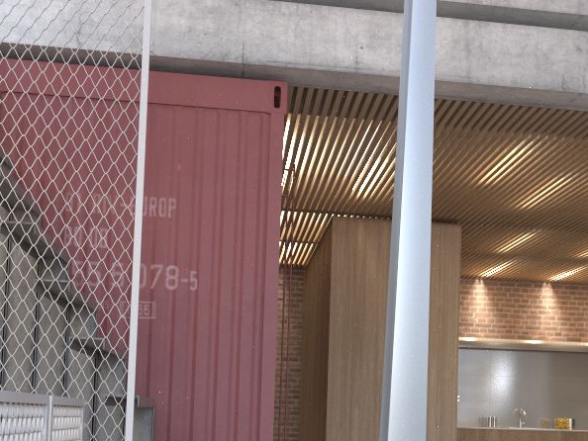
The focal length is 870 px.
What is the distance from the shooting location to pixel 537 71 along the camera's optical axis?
6138 millimetres

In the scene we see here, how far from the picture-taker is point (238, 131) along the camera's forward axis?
6012mm

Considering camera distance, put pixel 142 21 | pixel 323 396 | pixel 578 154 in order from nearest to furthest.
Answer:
pixel 142 21 < pixel 578 154 < pixel 323 396

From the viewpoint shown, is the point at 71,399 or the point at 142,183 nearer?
the point at 71,399

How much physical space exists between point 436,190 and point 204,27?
3.55 metres

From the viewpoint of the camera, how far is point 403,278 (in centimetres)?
184

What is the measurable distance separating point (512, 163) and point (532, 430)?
6006 mm

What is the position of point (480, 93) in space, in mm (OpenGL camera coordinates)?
(1315, 884, -6251)

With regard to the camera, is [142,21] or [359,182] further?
[359,182]

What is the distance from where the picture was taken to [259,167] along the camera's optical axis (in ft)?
19.6

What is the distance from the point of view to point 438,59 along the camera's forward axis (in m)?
6.10

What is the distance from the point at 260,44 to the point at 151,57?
2.34ft

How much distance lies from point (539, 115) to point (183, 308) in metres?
3.03

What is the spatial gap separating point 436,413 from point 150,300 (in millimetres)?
4767

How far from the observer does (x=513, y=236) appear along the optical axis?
10721 millimetres

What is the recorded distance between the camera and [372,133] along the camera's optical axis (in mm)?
7228

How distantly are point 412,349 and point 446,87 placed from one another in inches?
181

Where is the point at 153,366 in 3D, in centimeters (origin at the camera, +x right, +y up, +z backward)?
(-91, -94, -562)

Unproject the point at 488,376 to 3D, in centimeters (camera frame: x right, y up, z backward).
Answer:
(302, -239, -1314)

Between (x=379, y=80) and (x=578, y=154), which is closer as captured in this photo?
(x=379, y=80)

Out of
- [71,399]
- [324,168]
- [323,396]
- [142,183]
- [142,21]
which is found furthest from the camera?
[323,396]

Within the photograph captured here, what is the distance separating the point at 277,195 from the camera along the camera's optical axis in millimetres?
5915

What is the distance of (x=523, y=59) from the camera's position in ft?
20.2
